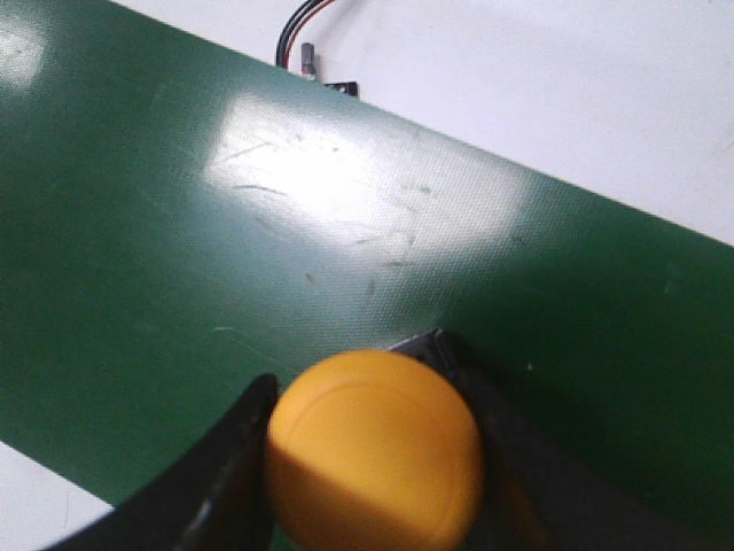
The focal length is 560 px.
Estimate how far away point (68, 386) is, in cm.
18.3
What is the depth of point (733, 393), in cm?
15.2
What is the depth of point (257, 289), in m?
0.17
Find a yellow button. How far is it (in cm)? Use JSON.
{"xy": [373, 458], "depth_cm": 8.7}
